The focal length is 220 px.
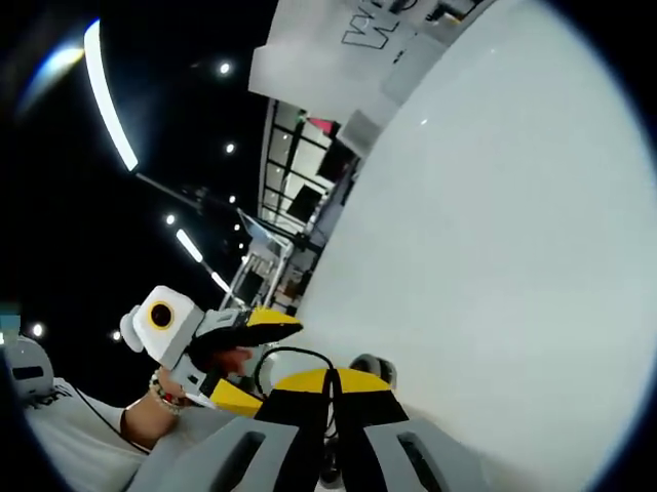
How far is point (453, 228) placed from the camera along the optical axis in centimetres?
14.7

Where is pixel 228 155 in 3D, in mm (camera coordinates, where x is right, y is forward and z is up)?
(-1661, 2921, 1692)

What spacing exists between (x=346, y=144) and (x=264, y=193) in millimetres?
3760

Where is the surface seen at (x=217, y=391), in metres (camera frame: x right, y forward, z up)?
(-0.087, 0.127, -0.100)

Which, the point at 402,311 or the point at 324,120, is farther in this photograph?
the point at 324,120

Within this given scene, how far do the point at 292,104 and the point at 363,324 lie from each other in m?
2.477

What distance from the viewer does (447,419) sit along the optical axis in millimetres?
71

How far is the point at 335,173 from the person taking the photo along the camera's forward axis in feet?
10.510

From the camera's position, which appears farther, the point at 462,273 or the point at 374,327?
the point at 374,327

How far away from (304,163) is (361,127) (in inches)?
92.24

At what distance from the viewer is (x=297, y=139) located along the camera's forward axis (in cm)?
318.2

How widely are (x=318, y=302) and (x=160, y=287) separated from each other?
31.8 cm

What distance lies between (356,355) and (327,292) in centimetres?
22.4

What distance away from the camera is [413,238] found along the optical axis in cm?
20.2

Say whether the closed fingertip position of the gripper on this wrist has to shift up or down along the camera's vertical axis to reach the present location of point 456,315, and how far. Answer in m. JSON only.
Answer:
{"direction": "up", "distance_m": 0.030}

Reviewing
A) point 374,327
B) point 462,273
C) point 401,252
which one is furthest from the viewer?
point 401,252

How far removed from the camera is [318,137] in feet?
9.897

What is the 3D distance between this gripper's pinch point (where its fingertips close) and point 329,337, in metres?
0.160

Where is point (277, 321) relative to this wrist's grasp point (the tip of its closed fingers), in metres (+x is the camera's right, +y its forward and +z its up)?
(-0.045, 0.031, 0.015)

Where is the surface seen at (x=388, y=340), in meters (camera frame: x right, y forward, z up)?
(0.044, 0.157, -0.063)

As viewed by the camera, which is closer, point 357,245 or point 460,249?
point 460,249

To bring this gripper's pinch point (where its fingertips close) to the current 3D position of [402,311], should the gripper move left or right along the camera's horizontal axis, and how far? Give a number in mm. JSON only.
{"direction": "right", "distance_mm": 52}

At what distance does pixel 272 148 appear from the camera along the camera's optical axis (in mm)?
3474

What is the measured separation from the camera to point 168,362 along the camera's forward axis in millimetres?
143

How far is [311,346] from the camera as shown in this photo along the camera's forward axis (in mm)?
328

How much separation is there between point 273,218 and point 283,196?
0.810 m

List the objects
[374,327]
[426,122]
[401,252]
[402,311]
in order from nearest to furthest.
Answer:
1. [402,311]
2. [374,327]
3. [401,252]
4. [426,122]
